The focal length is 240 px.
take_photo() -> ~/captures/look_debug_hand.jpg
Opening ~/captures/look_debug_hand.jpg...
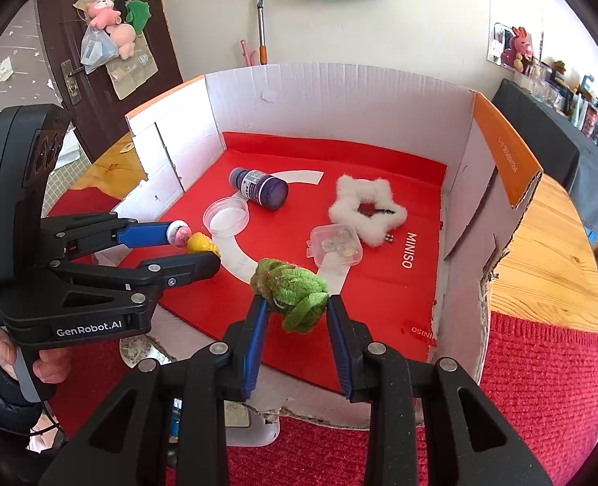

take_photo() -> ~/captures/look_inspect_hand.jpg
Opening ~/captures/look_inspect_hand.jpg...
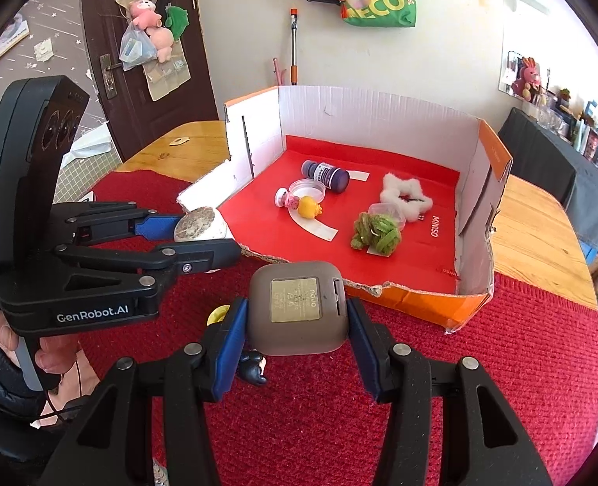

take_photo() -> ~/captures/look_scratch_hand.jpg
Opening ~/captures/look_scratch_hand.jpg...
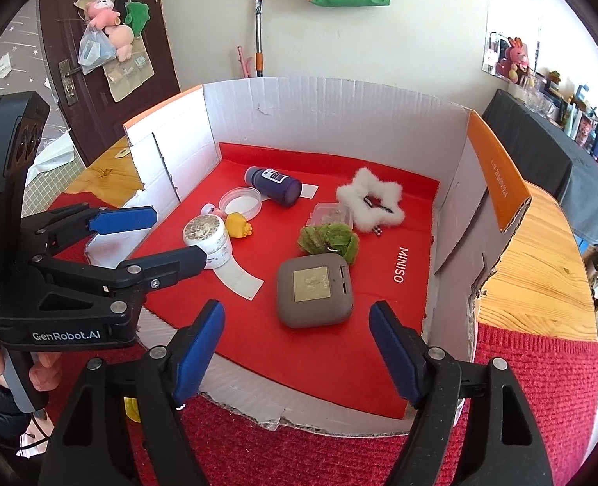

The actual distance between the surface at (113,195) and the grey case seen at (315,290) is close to 35 cm.
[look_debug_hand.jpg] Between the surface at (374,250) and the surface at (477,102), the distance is 15 cm.
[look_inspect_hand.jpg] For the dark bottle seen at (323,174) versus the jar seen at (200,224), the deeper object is the dark bottle.
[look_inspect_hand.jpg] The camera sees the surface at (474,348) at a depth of 14 cm.
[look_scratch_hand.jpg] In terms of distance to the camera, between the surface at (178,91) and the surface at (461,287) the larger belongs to the surface at (178,91).
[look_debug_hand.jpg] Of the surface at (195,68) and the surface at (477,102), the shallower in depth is the surface at (477,102).
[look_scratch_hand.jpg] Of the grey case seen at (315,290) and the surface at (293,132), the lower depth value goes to the grey case seen at (315,290).
